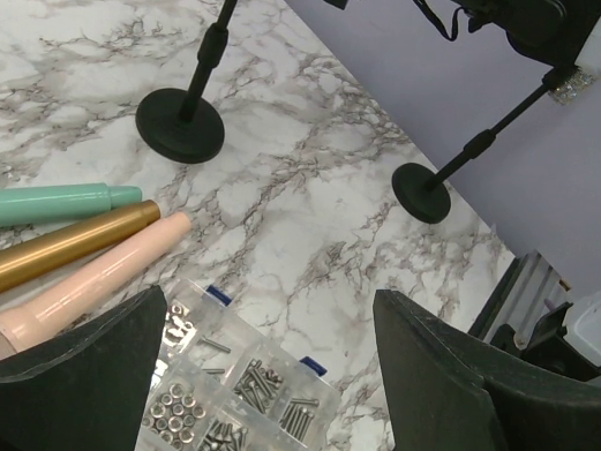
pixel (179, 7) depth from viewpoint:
27 inches
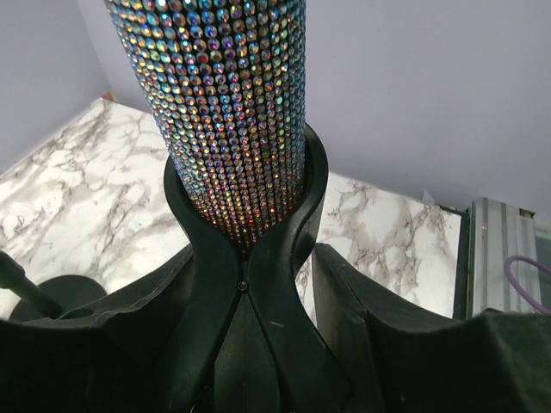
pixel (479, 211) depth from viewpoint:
22 inches
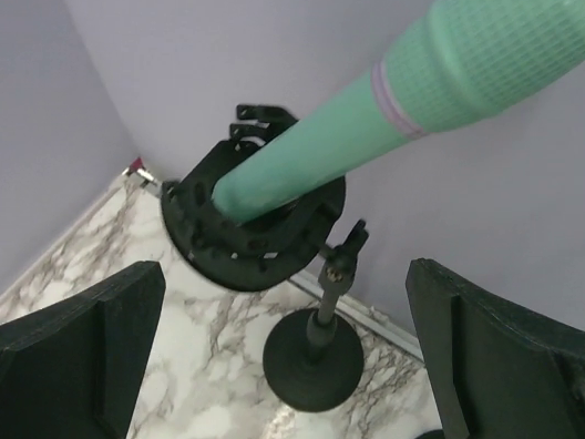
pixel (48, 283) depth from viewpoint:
20 inches
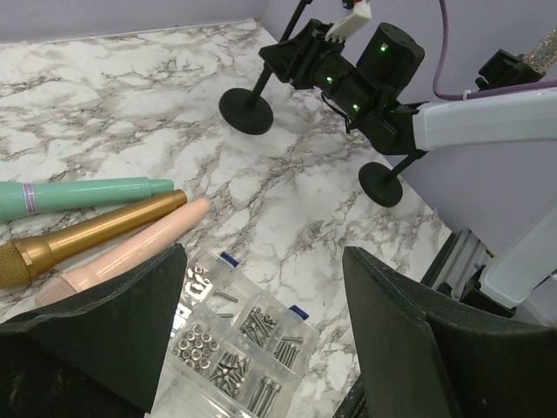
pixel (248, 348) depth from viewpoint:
17 inches
